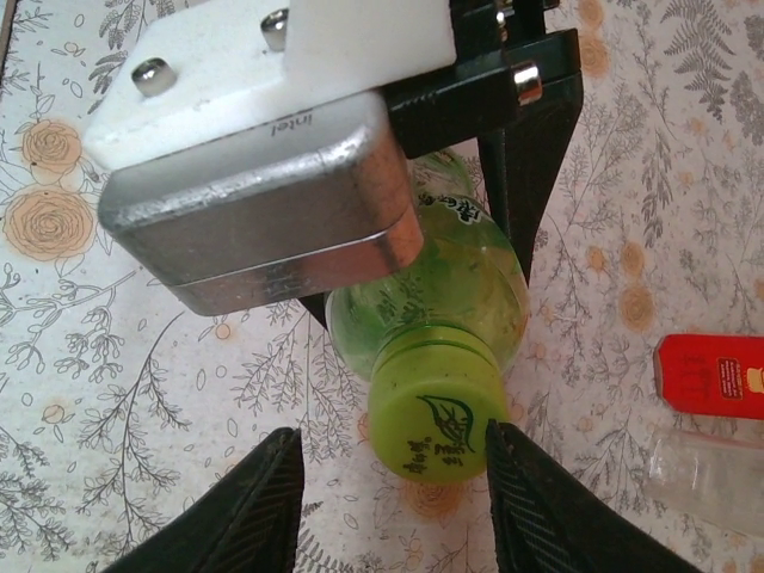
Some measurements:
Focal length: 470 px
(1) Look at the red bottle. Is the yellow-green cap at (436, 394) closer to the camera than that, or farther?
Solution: Closer.
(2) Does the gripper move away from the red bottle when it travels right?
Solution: No.
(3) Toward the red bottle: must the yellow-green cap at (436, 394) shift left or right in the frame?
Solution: Right.
